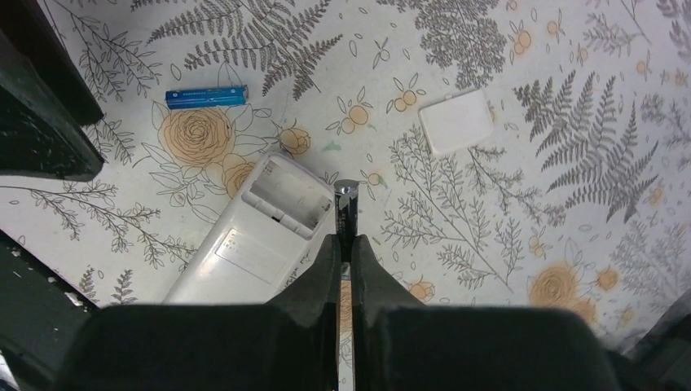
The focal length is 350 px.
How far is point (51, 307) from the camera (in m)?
0.20
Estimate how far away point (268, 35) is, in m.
0.21
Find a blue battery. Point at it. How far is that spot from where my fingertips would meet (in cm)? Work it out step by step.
Where the fingertips would meet: at (346, 242), depth: about 14.9 cm
Blue battery: at (229, 95), depth: about 19.8 cm
Forward = object depth - fingertip depth = 19.8 - 14.9 = 4.9 cm
Right of the fingertips: about -6.7 cm
Down from the fingertips: about -7.7 cm
Total distance = sqrt(forward^2 + right^2 + down^2) = sqrt(4.9^2 + (-6.7)^2 + (-7.7)^2) = 11.3 cm
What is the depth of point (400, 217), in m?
0.24
